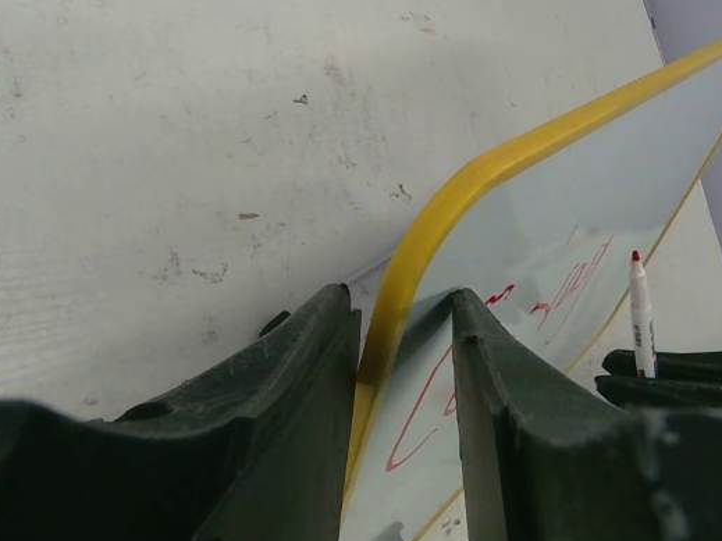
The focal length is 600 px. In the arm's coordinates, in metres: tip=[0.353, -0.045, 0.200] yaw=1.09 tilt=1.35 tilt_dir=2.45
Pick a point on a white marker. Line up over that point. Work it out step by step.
White marker: at (647, 351)
Spot straight below the gripper: (130, 375)
Error right in the image ≈ 0.212 m
Error up in the image ≈ 0.020 m
Image right, in the arm's axes = (cos(yaw), sin(yaw)) = (cos(1.09), sin(1.09)) = (0.462, 0.887)
Image up, in the arm's axes = (-sin(yaw), cos(yaw)) = (-0.887, 0.462)
Move = error right × image right + error up × image up = 0.212 × (0.462, 0.887) + 0.020 × (-0.887, 0.462) = (0.080, 0.197) m
New position = tip + move = (0.353, -0.045) + (0.080, 0.197) = (0.433, 0.152) m
Length of the move = √(0.080² + 0.197²) = 0.213 m
Lined up before moving (within 0.02 m)? 0.213 ≥ 0.02, so no
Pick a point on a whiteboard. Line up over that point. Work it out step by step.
Whiteboard: at (529, 230)
Spot straight below the gripper: (130, 375)
Error right in the image ≈ 0.030 m
Error up in the image ≈ 0.022 m
Image right, in the arm's axes = (cos(yaw), sin(yaw)) = (cos(1.09), sin(1.09)) = (0.462, 0.887)
Image up, in the arm's axes = (-sin(yaw), cos(yaw)) = (-0.887, 0.462)
Move = error right × image right + error up × image up = 0.030 × (0.462, 0.887) + 0.022 × (-0.887, 0.462) = (-0.006, 0.037) m
New position = tip + move = (0.353, -0.045) + (-0.006, 0.037) = (0.347, -0.008) m
Length of the move = √((-0.006)² + 0.037²) = 0.037 m
Lined up before moving (within 0.02 m)? 0.037 ≥ 0.02, so no
